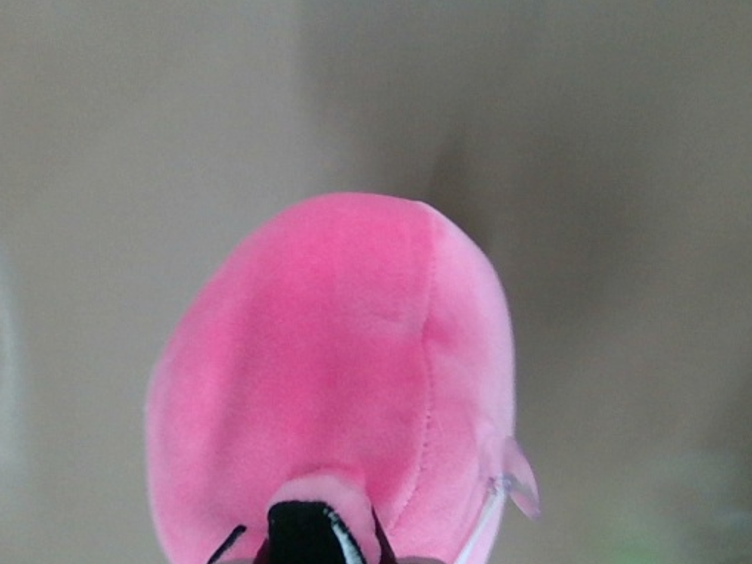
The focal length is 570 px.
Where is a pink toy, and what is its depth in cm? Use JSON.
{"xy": [331, 387], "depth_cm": 18.9}
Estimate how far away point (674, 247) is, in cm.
51.7
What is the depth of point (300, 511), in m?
0.123
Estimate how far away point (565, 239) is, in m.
0.511
